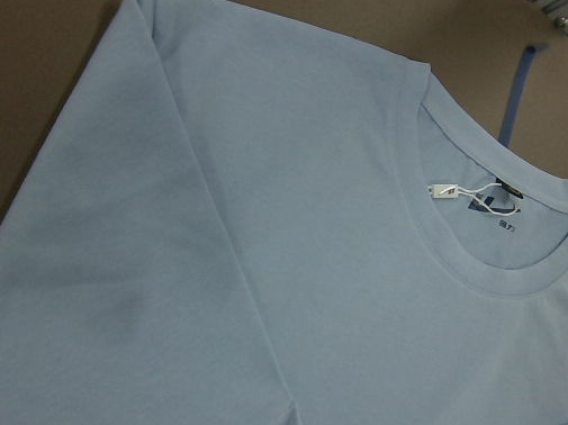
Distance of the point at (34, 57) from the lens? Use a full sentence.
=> The camera sees the point at (34, 57) at a depth of 24.5 centimetres.
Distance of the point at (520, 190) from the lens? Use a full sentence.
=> The camera sees the point at (520, 190) at a depth of 41.2 centimetres.
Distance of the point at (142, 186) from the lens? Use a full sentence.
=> The camera sees the point at (142, 186) at a depth of 26.1 centimetres.
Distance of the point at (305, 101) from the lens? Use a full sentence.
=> The camera sees the point at (305, 101) at a depth of 31.8 centimetres.
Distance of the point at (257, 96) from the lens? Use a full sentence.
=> The camera sees the point at (257, 96) at a depth of 30.1 centimetres.
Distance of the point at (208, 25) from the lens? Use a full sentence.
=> The camera sees the point at (208, 25) at a depth of 29.2 centimetres.
